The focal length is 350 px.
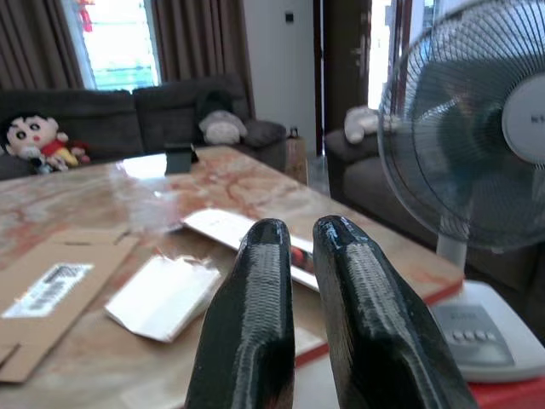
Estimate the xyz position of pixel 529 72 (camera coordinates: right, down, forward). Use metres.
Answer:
(0.312, -0.165, 0.419)

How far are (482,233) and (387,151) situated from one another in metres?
0.18

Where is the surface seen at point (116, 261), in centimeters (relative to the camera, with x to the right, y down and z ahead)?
(-21.3, 7.3, 45.8)

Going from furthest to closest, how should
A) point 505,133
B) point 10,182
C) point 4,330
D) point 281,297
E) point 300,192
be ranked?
1. point 10,182
2. point 300,192
3. point 505,133
4. point 4,330
5. point 281,297

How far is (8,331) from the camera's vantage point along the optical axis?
33.5cm

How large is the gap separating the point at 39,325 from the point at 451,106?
0.55 meters

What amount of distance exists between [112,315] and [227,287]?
347 mm

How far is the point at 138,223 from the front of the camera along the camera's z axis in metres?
0.58

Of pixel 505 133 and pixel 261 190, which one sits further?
pixel 261 190

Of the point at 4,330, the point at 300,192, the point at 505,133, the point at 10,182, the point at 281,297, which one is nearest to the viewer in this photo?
the point at 281,297

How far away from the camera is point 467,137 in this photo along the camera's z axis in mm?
458

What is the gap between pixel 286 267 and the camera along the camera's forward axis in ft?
0.23

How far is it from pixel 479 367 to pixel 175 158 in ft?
2.51

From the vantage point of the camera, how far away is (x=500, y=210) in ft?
1.57

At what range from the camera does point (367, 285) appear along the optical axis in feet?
0.21

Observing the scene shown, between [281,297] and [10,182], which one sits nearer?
[281,297]

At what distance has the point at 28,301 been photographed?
38.0 centimetres

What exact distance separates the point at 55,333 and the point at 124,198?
42.1 centimetres

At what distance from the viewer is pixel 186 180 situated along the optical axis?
2.632 ft

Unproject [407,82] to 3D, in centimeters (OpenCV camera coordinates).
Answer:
(18.4, -17.3, 47.8)

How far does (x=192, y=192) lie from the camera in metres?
0.72

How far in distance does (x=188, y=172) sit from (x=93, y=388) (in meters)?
0.62

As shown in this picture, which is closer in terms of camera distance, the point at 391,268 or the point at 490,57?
the point at 391,268
